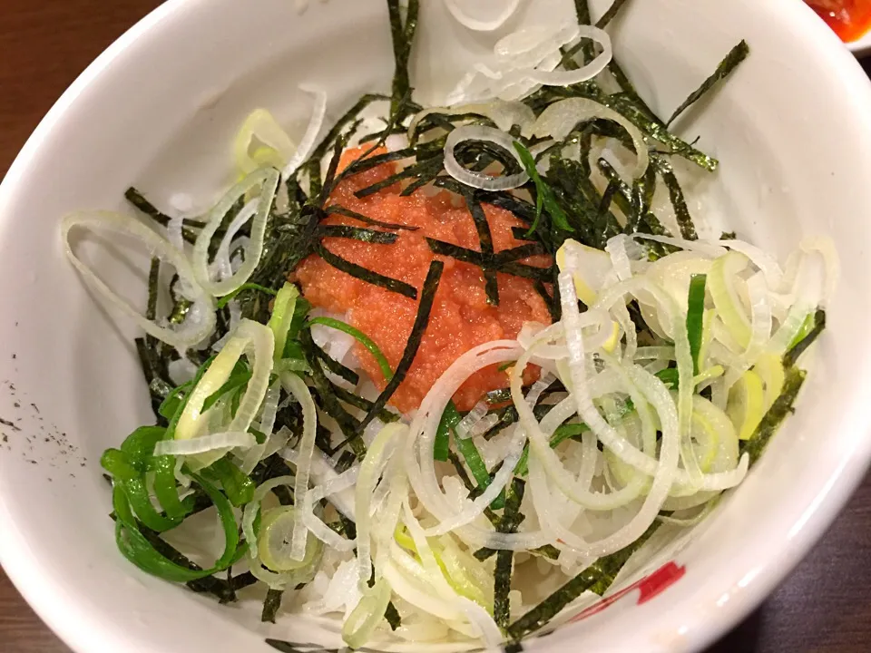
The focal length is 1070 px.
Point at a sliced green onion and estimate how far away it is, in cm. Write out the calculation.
Location: (157, 559)
Edge pixels: (115, 537), (246, 545)
Span in pixels = √((246 − 115)² + (545 − 537)²) = 131 px
Physical span ≈ 1.7 cm
Distance = focal length × physical span ÷ span in pixels = 1070 × 1.7 ÷ 131 = 13.9 cm
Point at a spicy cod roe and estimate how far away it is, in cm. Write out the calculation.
Location: (411, 267)
Edge pixels: (331, 196), (529, 379)
Span in pixels = √((529 − 331)² + (379 − 196)²) = 270 px
Physical span ≈ 3.9 cm
Distance = focal length × physical span ÷ span in pixels = 1070 × 3.9 ÷ 270 = 15.5 cm
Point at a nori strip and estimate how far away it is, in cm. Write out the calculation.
Location: (412, 340)
Edge pixels: (361, 431), (443, 264)
Span in pixels = √((443 − 361)² + (431 − 264)²) = 186 px
Physical span ≈ 2.5 cm
Distance = focal length × physical span ÷ span in pixels = 1070 × 2.5 ÷ 186 = 14.4 cm
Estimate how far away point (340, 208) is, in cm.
15.9
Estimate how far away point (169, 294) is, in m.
0.165
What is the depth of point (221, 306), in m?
0.160
